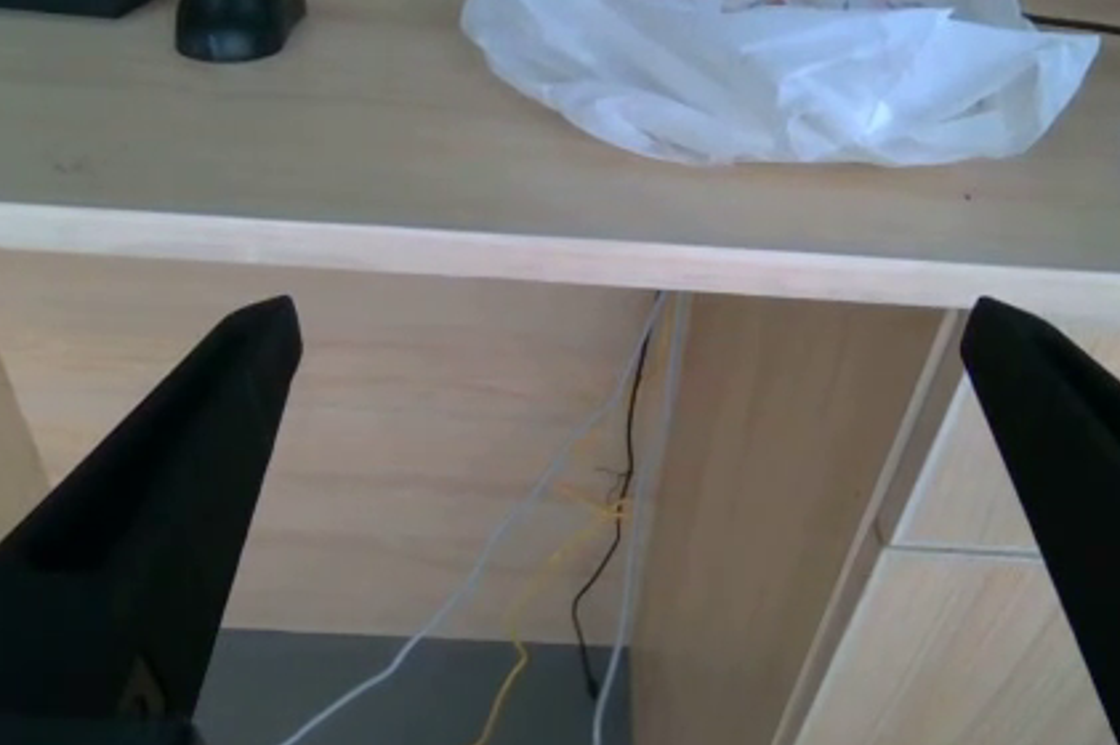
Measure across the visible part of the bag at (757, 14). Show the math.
Actual size: about 23.8 cm
Opposite edges: (464, 14), (1020, 14)
Size in the image = 1020 - 464 = 556 px
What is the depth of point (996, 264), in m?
0.293
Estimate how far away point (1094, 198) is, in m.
0.345
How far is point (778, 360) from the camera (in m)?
0.527
